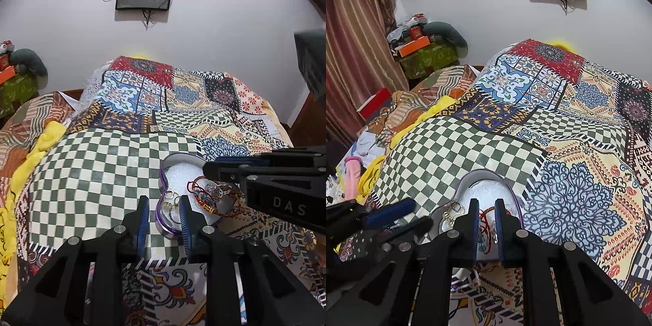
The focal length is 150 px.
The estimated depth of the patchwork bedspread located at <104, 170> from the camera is 7.3 in.
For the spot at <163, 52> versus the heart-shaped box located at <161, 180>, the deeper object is the spot at <163, 52>.
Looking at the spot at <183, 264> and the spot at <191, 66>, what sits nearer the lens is the spot at <183, 264>.
